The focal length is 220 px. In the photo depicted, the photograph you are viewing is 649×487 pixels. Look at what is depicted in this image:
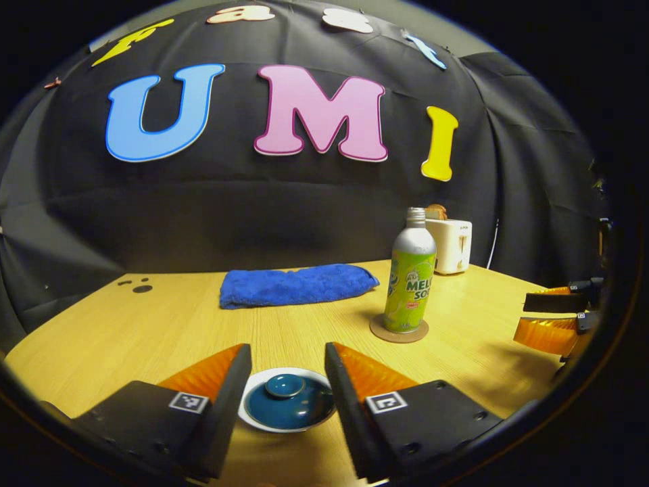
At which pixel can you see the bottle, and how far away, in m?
[410,277], 0.259 m

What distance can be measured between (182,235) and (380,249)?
1.854 ft

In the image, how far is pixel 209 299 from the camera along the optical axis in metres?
0.376

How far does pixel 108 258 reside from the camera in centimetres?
37.8

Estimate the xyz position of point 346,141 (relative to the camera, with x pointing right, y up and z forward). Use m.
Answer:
(0.067, 0.293, 0.498)

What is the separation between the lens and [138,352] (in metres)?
0.166

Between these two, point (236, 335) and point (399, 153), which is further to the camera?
point (399, 153)

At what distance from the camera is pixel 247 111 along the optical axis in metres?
0.402

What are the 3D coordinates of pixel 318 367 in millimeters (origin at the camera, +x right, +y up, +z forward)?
(-1, -160, 211)

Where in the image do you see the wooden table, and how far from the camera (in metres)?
(140,338), 0.196 metres

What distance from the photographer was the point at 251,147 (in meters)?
0.435

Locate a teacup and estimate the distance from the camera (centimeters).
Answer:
(287, 400), 11.0 centimeters

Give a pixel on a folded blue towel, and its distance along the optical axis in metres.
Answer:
[295, 284], 0.427 metres

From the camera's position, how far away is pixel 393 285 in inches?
10.95

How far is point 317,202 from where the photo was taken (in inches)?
21.16

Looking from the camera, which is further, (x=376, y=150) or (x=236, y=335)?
(x=376, y=150)

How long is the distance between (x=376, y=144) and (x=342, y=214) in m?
0.244

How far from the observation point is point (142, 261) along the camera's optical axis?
429 millimetres

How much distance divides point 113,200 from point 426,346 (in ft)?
2.401

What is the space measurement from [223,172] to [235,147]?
7.4cm

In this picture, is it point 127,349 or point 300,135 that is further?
point 300,135
